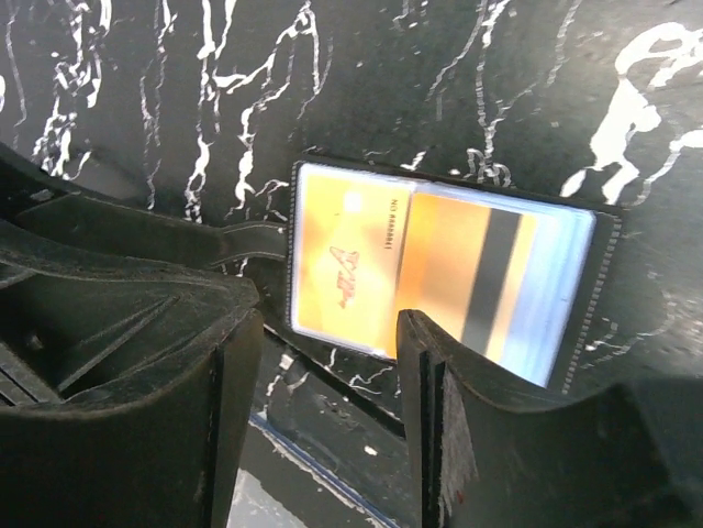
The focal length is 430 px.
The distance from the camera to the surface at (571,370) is 193 millimeters.
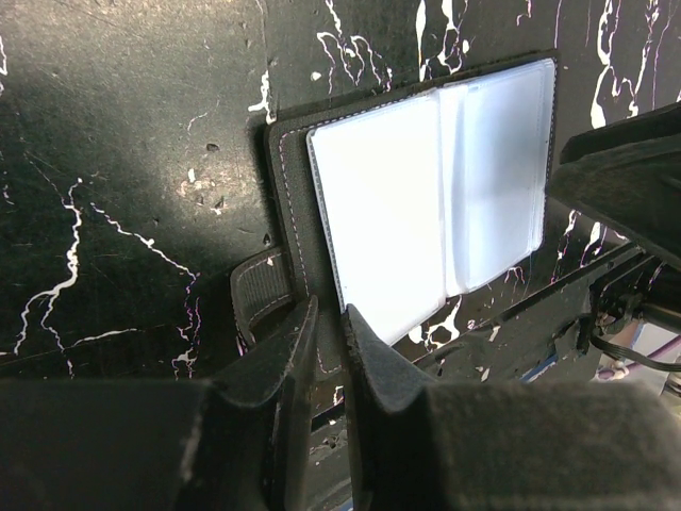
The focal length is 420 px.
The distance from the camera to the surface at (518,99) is 183 millimeters.
